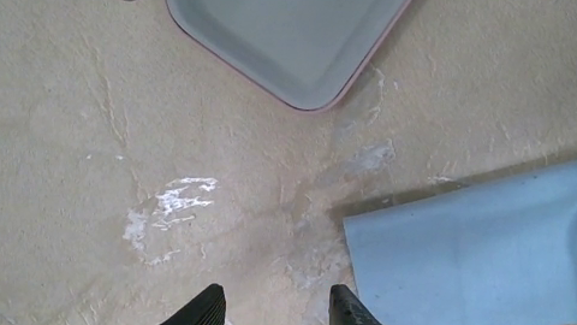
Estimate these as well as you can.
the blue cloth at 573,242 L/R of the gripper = right
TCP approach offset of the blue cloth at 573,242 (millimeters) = 35
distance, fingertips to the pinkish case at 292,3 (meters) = 0.099
